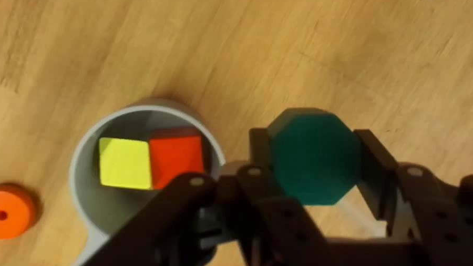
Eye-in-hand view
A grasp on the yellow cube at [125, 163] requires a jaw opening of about 3.0 cm.
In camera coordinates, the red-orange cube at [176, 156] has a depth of 23.7 cm.
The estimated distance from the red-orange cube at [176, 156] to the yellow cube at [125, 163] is 3.0 cm.
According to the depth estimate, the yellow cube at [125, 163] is 23.2 cm from the camera.
